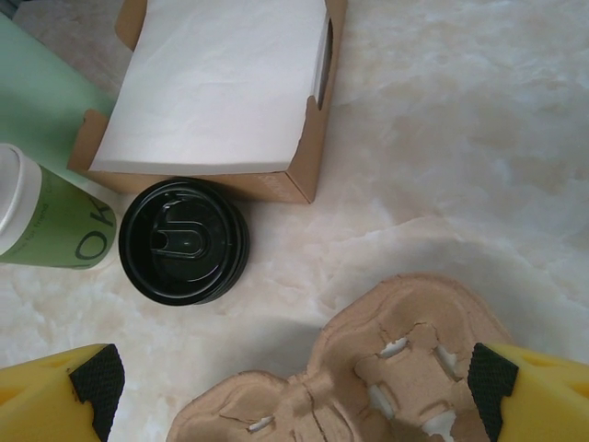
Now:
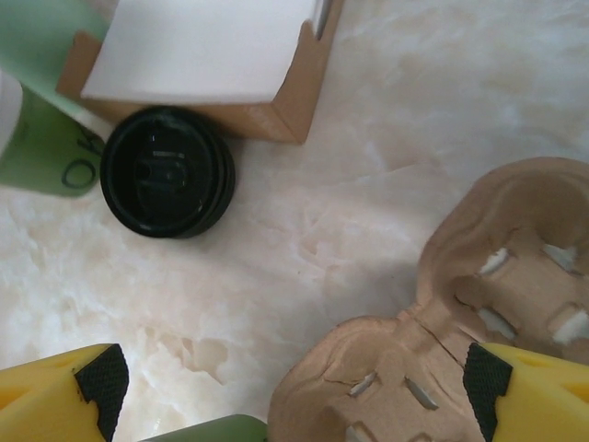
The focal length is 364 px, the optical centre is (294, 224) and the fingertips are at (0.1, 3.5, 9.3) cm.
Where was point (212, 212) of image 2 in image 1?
[230, 276]
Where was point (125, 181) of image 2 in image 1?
[142, 251]
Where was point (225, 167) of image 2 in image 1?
[241, 231]
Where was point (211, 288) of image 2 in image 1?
[232, 351]
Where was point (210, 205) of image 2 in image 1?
[229, 270]
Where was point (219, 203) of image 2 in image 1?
[237, 266]
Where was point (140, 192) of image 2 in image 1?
[156, 260]
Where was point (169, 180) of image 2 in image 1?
[187, 247]
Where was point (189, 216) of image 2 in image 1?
[206, 281]
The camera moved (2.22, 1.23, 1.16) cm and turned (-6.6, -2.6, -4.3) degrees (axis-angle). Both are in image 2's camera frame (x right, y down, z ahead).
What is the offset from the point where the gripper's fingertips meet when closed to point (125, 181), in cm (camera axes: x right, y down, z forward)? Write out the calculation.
In image 1: (142, 251)
Lens distortion: small
Without the rotation = (142, 251) rotated by (6.6, 2.6, 4.3) degrees = (161, 198)
Parallax in x = 161 − 125 = 36 px
Pixels from centre = 161 − 294 = -133 px
Depth = (focal length × move right − pixels from centre × move ahead) ÷ parallax = (364 × 2.22 − (-133) × 1.16) ÷ 36 = (808.08 − (-154.28)) ÷ 36 = 962.36 ÷ 36 = 26.7 cm
Right of the camera = (x − centre x) × depth ÷ focal length = (125 − 294) × 26.7 ÷ 364 = -12.4 cm
Down from the camera = (y − centre y) × depth ÷ focal length = (181 − 224) × 26.7 ÷ 364 = -3.2 cm
Offset = (right, down, depth) − fingertips = (-12.4, -3.2, 26.7) − (0.1, 3.5, 9.3) = (-12.5, -6.7, 17.4) cm
Would the fingertips close on that exact spot? no
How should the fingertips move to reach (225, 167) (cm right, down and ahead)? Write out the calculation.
In image 1: (241, 231)
Lens distortion: small
Without the rotation = (241, 231) rotated by (6.6, 2.6, 4.3) degrees = (259, 186)
Parallax in x = 259 − 225 = 34 px
Pixels from centre = 259 − 294 = -35 px
Depth = (focal length × move right − pixels from centre × move ahead) ÷ parallax = (364 × 2.22 − (-35) × 1.16) ÷ 34 = (808.08 − (-40.6)) ÷ 34 = 848.68 ÷ 34 = 25.0 cm
Right of the camera = (x − centre x) × depth ÷ focal length = (225 − 294) × 25.0 ÷ 364 = -4.7 cm
Down from the camera = (y − centre y) × depth ÷ focal length = (167 − 224) × 25.0 ÷ 364 = -3.9 cm
Offset = (right, down, depth) − fingertips = (-4.7, -3.9, 25.0) − (0.1, 3.5, 9.3) = (-4.8, -7.4, 15.7) cm
Would the fingertips close on that exact spot? no
